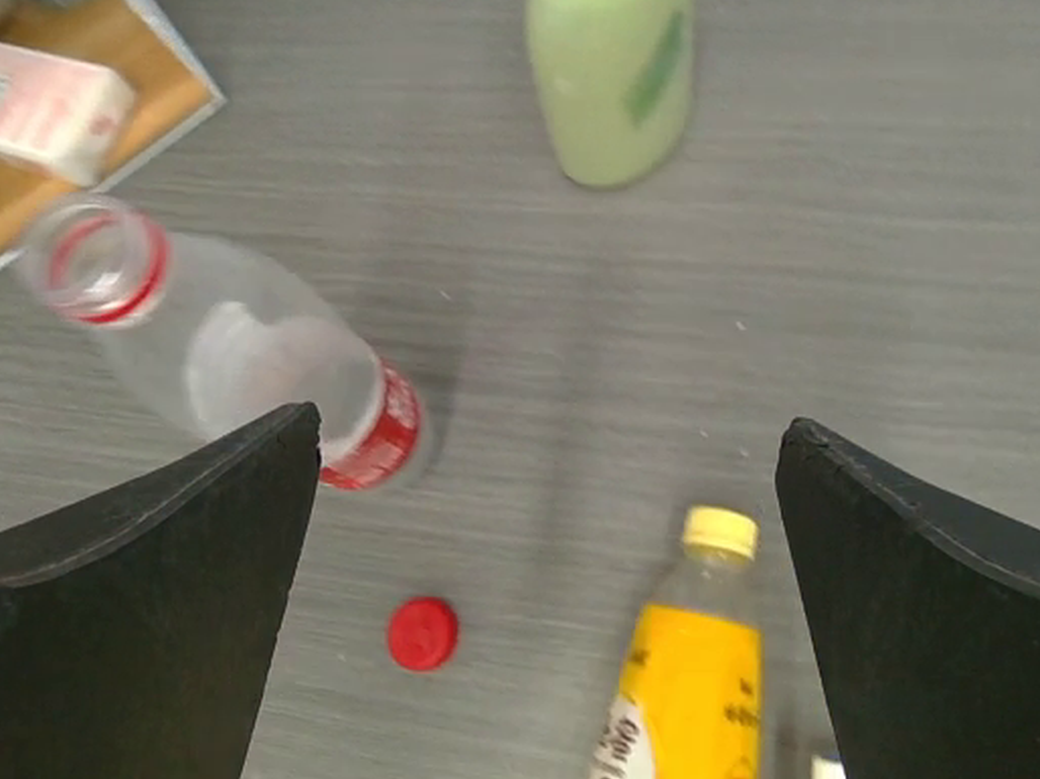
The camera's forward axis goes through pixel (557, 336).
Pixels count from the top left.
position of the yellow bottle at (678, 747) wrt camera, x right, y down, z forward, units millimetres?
44, 148, 283
